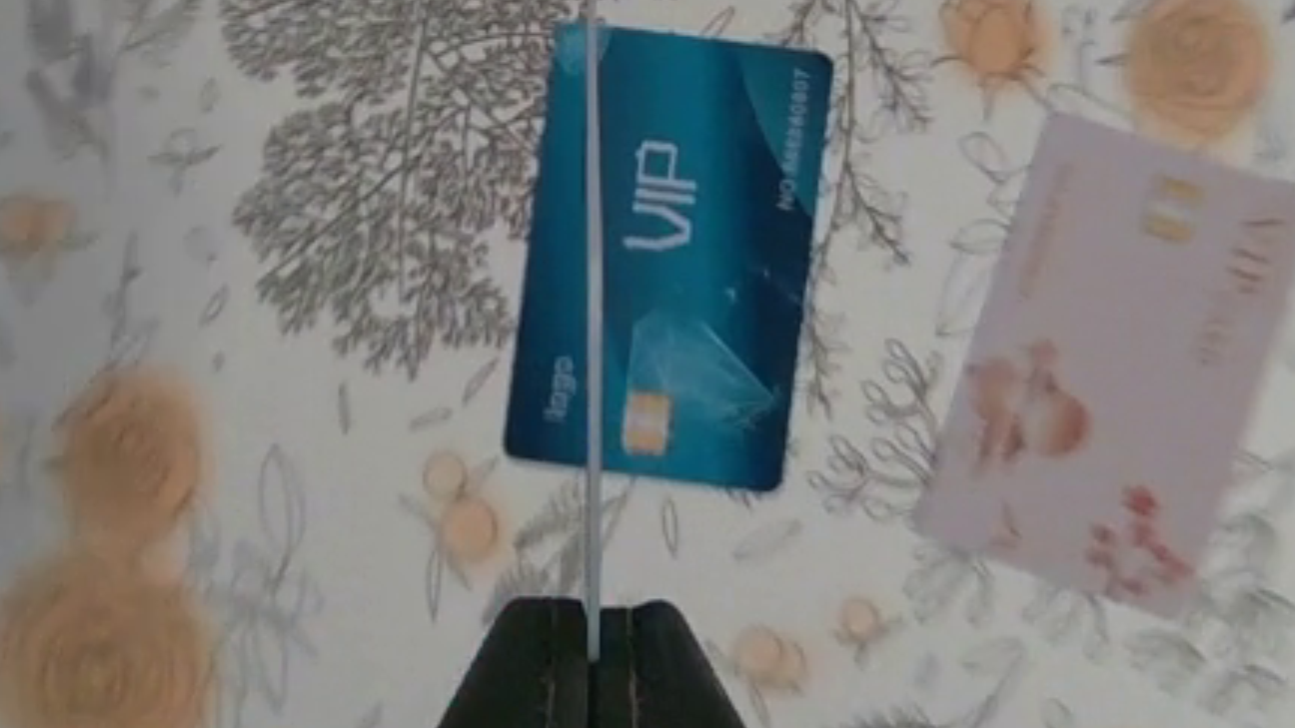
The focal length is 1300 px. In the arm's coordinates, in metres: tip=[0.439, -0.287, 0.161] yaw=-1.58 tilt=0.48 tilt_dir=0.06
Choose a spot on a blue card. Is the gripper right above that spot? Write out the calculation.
Blue card: pixel (711, 106)
Where the gripper would land: (627, 410)
Error right in the picture ≈ 0.017 m
Error up in the picture ≈ 0.058 m
Picture right, in the arm's axes = (cos(yaw), sin(yaw)) = (cos(-1.58), sin(-1.58)) = (-0.009, -1.000)
Picture up, in the arm's axes = (-sin(yaw), cos(yaw)) = (1.000, -0.009)
Move = error right × picture right + error up × picture up = 0.017 × (-0.009, -1.000) + 0.058 × (1.000, -0.009) = (0.058, -0.018) m
New position = tip + move = (0.439, -0.287) + (0.058, -0.018) = (0.497, -0.305) m
Distance to move = √(0.058² + (-0.018)²) = 0.061 m
Lined up (within 0.02 m)? 0.061 ≥ 0.02, so no
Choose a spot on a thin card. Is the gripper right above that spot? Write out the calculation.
Thin card: pixel (1092, 435)
Where the gripper would land: (627, 410)
Error right in the picture ≈ 0.088 m
Error up in the picture ≈ -0.006 m
Picture right, in the arm's axes = (cos(yaw), sin(yaw)) = (cos(-1.58), sin(-1.58)) = (-0.009, -1.000)
Picture up, in the arm's axes = (-sin(yaw), cos(yaw)) = (1.000, -0.009)
Move = error right × picture right + error up × picture up = 0.088 × (-0.009, -1.000) + (-0.006) × (1.000, -0.009) = (-0.007, -0.088) m
New position = tip + move = (0.439, -0.287) + (-0.007, -0.088) = (0.432, -0.375) m
Distance to move = √((-0.007)² + (-0.088)²) = 0.088 m
Lined up (within 0.02 m)? 0.088 ≥ 0.02, so no
